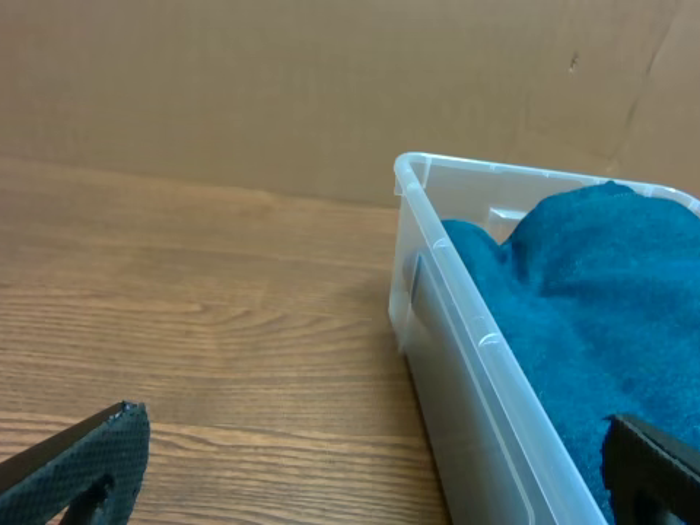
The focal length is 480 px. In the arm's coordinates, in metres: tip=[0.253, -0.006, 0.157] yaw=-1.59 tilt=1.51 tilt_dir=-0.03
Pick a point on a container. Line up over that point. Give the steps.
Container: at (509, 474)
Where the gripper would land: below the picture
Gap right in the picture ≈ 0.061 m
Gap up in the picture ≈ 0.044 m
Picture right, in the arm's axes = (cos(yaw), sin(yaw)) = (cos(-1.59), sin(-1.59)) = (-0.019, -1.000)
Picture up, in the arm's axes = (-sin(yaw), cos(yaw)) = (1.000, -0.019)
Move = gap right × picture right + gap up × picture up = 0.061 × (-0.019, -1.000) + 0.044 × (1.000, -0.019) = (0.043, -0.062) m
Target = tip + move = (0.253, -0.006) + (0.043, -0.062) = (0.296, -0.068) m
Length of the move = √(0.043² + (-0.062)²) = 0.075 m
Lined up to begin with (within 0.02 m)? 0.075 ≥ 0.02, so no
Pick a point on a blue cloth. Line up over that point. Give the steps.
Blue cloth: at (655, 328)
Where the gripper would land: below the picture
Gap right in the picture ≈ 0.158 m
Gap up in the picture ≈ 0.132 m
Picture right, in the arm's axes = (cos(yaw), sin(yaw)) = (cos(-1.59), sin(-1.59)) = (-0.019, -1.000)
Picture up, in the arm's axes = (-sin(yaw), cos(yaw)) = (1.000, -0.019)
Move = gap right × picture right + gap up × picture up = 0.158 × (-0.019, -1.000) + 0.132 × (1.000, -0.019) = (0.129, -0.161) m
Target = tip + move = (0.253, -0.006) + (0.129, -0.161) = (0.382, -0.167) m
Length of the move = √(0.129² + (-0.161)²) = 0.206 m
Lined up to begin with (within 0.02 m)? 0.206 ≥ 0.02, so no
